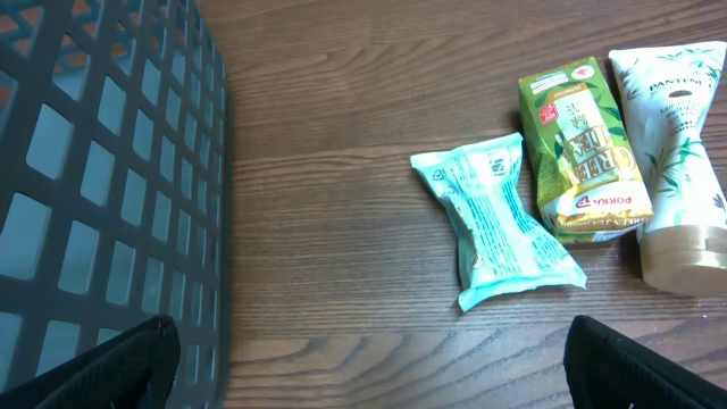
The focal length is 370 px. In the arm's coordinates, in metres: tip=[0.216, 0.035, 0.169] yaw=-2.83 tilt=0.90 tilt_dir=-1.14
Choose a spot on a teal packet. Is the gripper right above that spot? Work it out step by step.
Teal packet: pixel (516, 260)
Where the gripper would land: (399, 362)
Offset right in the image ≈ 0.079 m
Offset up in the image ≈ 0.060 m
Image right, in the arm's axes = (cos(yaw), sin(yaw)) = (cos(-2.83), sin(-2.83)) = (-0.952, -0.307)
Image up, in the arm's axes = (-sin(yaw), cos(yaw)) = (0.307, -0.952)
Move = offset right · image right + offset up · image up = 0.079 · (-0.952, -0.307) + 0.060 · (0.307, -0.952) = (-0.057, -0.081) m
Goal = tip + move = (0.216, 0.035) + (-0.057, -0.081) = (0.159, -0.046) m
Distance to move = √((-0.057)² + (-0.081)²) = 0.099 m
Lined up (within 0.02 m)? 0.099 ≥ 0.02, so no
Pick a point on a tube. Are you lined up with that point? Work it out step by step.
Tube: pixel (667, 75)
Where the gripper would land: (399, 362)
Offset right in the image ≈ 0.208 m
Offset up in the image ≈ 0.195 m
Image right, in the arm's axes = (cos(yaw), sin(yaw)) = (cos(-2.83), sin(-2.83)) = (-0.952, -0.307)
Image up, in the arm's axes = (-sin(yaw), cos(yaw)) = (0.307, -0.952)
Move = offset right · image right + offset up · image up = 0.208 · (-0.952, -0.307) + 0.195 · (0.307, -0.952) = (-0.138, -0.249) m
Goal = tip + move = (0.216, 0.035) + (-0.138, -0.249) = (0.078, -0.214) m
Distance to move = √((-0.138)² + (-0.249)²) = 0.285 m
Lined up (within 0.02 m)? 0.285 ≥ 0.02, so no
